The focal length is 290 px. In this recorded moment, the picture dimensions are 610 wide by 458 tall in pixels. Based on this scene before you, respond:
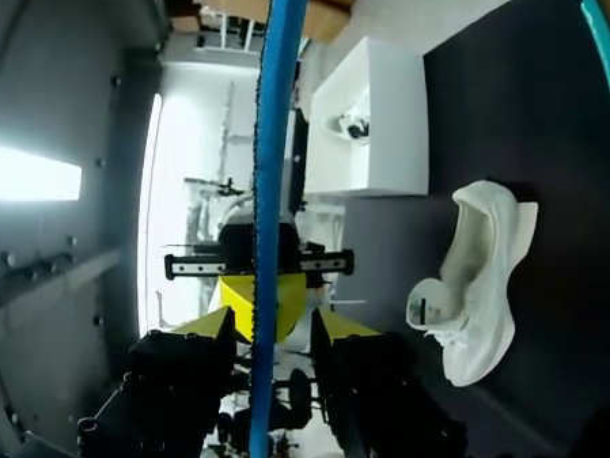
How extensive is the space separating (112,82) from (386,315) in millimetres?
5129

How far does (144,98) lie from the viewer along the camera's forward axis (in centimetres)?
396.9

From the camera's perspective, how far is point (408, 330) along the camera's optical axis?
54.1cm

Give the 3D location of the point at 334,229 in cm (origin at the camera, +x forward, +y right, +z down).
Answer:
(303.6, 31.7, 0.2)

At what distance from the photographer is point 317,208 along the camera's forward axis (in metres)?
1.804

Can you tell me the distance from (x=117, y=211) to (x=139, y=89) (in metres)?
2.171

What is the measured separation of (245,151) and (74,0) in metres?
3.327

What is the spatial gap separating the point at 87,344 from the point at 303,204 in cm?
454.8

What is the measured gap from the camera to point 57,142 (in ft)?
7.960

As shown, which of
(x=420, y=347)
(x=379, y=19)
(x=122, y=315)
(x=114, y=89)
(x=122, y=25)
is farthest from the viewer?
(x=122, y=315)

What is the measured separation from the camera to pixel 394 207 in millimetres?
634

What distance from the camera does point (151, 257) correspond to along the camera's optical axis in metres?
4.433

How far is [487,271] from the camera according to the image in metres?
0.280

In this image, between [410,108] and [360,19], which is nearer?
[410,108]

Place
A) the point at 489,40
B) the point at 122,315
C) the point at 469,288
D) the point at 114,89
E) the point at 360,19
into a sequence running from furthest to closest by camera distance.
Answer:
the point at 122,315 > the point at 114,89 > the point at 360,19 > the point at 489,40 > the point at 469,288

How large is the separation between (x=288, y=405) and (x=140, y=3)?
528.5 centimetres

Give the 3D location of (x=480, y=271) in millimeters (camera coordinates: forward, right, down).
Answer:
(283, 201, 51)

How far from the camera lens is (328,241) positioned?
316.3 cm

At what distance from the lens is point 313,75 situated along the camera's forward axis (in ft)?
12.644

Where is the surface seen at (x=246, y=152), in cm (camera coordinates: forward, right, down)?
(409.3, -85.7, -112.5)

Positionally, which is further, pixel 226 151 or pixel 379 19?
pixel 226 151

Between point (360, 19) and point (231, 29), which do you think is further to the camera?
point (231, 29)

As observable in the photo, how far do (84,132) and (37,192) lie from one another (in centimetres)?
250.0
